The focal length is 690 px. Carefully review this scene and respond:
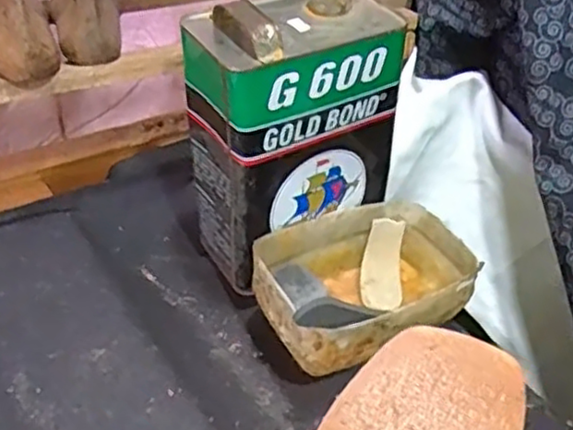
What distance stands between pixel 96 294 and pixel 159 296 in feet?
0.197

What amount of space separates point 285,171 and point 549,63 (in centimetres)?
28.6

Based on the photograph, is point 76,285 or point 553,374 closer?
point 76,285

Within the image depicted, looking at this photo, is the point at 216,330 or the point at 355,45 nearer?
the point at 355,45

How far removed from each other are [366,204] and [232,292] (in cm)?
15.3

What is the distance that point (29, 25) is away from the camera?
57.2 centimetres

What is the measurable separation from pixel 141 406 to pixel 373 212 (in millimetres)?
271

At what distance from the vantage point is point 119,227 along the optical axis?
743mm

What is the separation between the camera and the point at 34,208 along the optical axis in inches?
28.93

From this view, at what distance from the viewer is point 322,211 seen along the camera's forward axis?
2.062 ft

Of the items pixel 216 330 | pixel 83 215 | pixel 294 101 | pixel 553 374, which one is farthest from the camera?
pixel 553 374

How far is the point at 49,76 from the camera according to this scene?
60.3 centimetres

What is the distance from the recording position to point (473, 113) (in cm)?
81.5

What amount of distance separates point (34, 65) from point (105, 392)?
0.901 ft

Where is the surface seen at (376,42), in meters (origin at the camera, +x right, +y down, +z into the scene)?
(0.073, -0.138, 0.550)

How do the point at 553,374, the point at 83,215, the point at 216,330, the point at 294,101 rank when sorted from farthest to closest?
the point at 553,374 > the point at 83,215 > the point at 216,330 > the point at 294,101

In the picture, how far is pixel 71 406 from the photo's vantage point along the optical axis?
544mm

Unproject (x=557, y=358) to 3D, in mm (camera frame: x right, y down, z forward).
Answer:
(328, 174, 832)

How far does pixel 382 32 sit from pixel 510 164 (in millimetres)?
333

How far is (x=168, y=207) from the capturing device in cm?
77.4

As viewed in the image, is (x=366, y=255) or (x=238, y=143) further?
(x=366, y=255)

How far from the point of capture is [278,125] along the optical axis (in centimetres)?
54.1

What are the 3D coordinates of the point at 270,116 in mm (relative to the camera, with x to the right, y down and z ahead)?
(-12, -76, 531)
